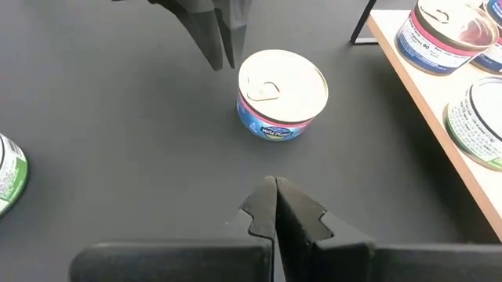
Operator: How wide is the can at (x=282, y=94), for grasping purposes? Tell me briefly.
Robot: For the can at (x=282, y=94), the width is 82 mm.
